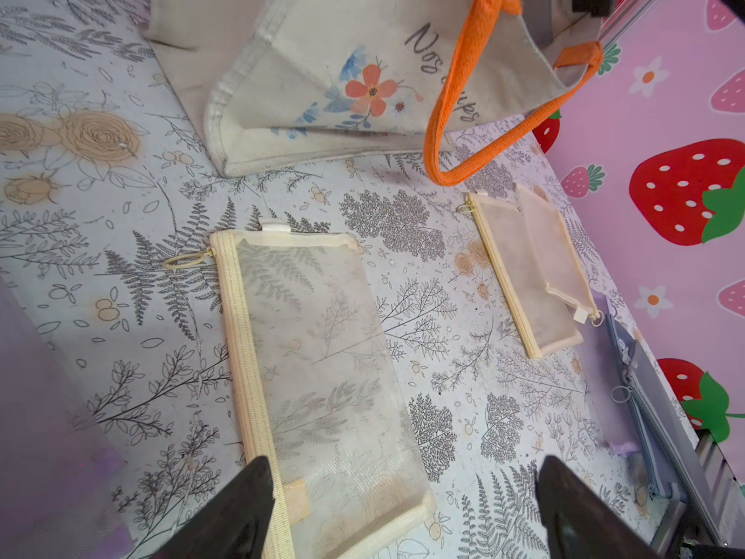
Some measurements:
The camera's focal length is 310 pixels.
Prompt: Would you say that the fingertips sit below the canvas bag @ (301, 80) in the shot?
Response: Yes.

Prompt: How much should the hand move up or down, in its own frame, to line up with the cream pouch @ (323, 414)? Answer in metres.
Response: Move the gripper 0.087 metres down.

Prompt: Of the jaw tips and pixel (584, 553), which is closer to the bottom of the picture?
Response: Pixel (584, 553) is closer to the bottom edge than the jaw tips.

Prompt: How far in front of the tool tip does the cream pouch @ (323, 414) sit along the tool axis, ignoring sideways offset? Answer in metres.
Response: Something like 0.100 metres.

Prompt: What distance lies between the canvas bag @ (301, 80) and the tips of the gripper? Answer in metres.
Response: Estimated at 0.244 metres.

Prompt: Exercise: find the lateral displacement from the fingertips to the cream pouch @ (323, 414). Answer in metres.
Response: Around 0.062 metres to the left.

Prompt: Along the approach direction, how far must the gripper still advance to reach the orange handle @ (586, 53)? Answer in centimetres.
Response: 25.6 centimetres along the approach axis.

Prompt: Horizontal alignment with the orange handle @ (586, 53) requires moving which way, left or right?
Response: Looks like right.

